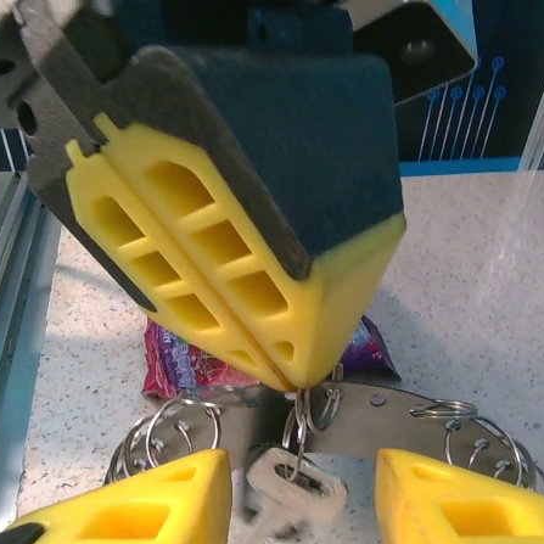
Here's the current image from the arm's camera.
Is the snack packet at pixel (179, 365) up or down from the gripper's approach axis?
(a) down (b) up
(a) down
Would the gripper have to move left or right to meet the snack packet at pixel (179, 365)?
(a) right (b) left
(b) left
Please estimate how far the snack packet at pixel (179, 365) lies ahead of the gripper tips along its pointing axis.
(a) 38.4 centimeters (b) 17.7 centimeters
(b) 17.7 centimeters
